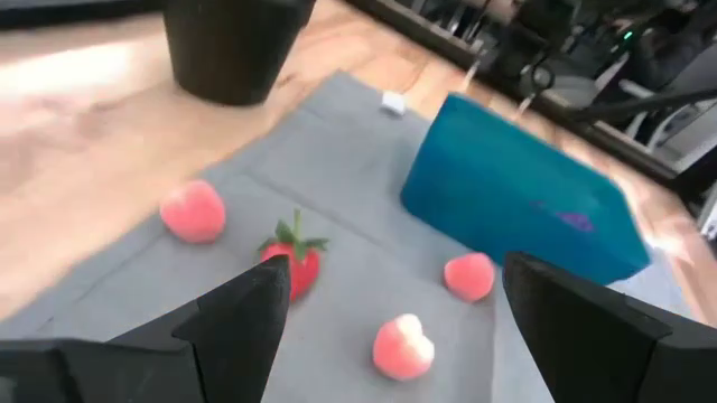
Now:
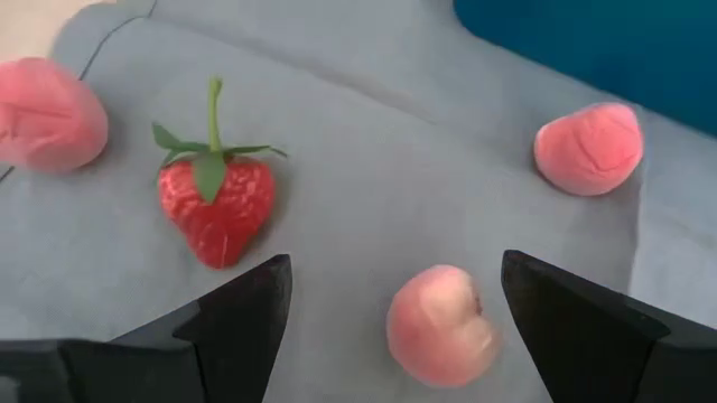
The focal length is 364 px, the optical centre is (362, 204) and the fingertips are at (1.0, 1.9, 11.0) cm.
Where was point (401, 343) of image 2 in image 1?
[382, 352]
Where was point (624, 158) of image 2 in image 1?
[484, 279]
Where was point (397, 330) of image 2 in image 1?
[380, 345]
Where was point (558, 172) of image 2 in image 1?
[455, 286]
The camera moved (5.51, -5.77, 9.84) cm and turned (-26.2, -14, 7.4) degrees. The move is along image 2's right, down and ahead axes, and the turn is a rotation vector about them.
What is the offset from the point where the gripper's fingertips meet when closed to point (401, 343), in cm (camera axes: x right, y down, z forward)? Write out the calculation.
In image 1: (382, 352)
Lens distortion: small
Corrected for the turn = (382, 352) rotated by (26.2, 14, -7.4) degrees = (479, 171)
Shift in y = 171 - 343 = -172 px
Pixels from centre = 171 - 204 = -33 px
Depth = (focal length * move down - pixels from centre * move ahead) / shift = (364 * (-5.77) - (-33) * 9.84) / (-172) = (-2100.28 - (-324.72)) / (-172) = -1775.56 / (-172) = 10.3 cm
Right of the camera = (x - centre x) * depth / focal length = (401 - 362) * 10.3 / 364 = 1.1 cm
Down from the camera = (y - centre y) * depth / focal length = (343 - 204) * 10.3 / 364 = 3.9 cm
Offset = (right, down, depth) - fingertips = (1.1, 3.9, 10.3) - (1.0, 1.9, 11.0) = (0.1, 2.0, -0.7) cm
If I closed now, would that point be between the fingertips? maybe
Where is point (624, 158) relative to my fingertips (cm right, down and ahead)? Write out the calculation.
In image 1: (484, 279)
Lens distortion: small
Corrected for the turn = (484, 279) rotated by (26.2, 14, -7.4) degrees = (598, 82)
Shift in y = 82 - 158 = -76 px
Pixels from centre = 82 - 204 = -122 px
Depth = (focal length * move down - pixels from centre * move ahead) / shift = (364 * (-5.77) - (-122) * 9.84) / (-76) = (-2100.28 - (-1200.48)) / (-76) = -899.8 / (-76) = 11.8 cm
Right of the camera = (x - centre x) * depth / focal length = (624 - 362) * 11.8 / 364 = 8.5 cm
Down from the camera = (y - centre y) * depth / focal length = (158 - 204) * 11.8 / 364 = -1.5 cm
Offset = (right, down, depth) - fingertips = (8.5, -1.5, 11.8) - (1.0, 1.9, 11.0) = (7.5, -3.4, 0.8) cm
If I closed now, would that point be between the fingertips? no
